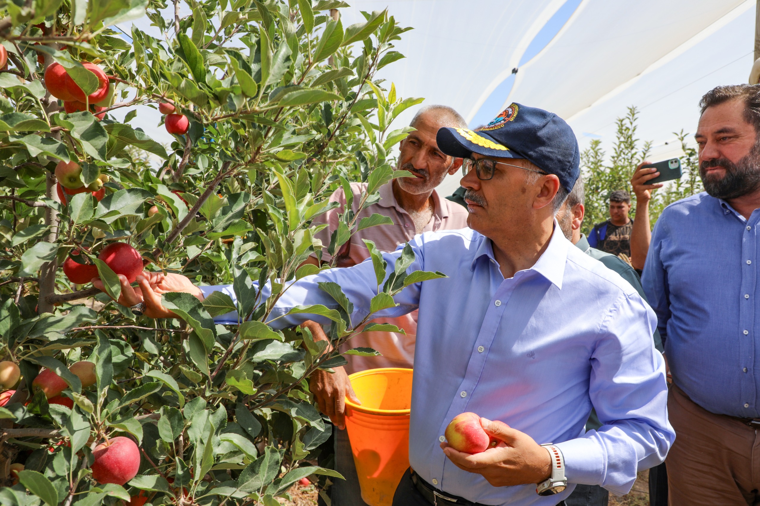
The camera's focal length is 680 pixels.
Give me a length estimate for the silver wristwatch seen at (556, 473). Give it in centimetres. No need to be exact.
8 cm.
How long is the navy blue baseball cap seen at (521, 141) at its longest point (centimetres)? No need to be exact.
26 cm.
How long is the eyeglasses seen at (487, 168) please (centimetres)? No need to be exact.
16 cm.
To pick up the red apple in hand seen at (467, 434), how wide is it across (centimetres)? No need to be exact.
7 cm.
Between the red apple in hand seen at (467, 434) and the eyeglasses seen at (487, 168), which is nearer the lens?
The red apple in hand.
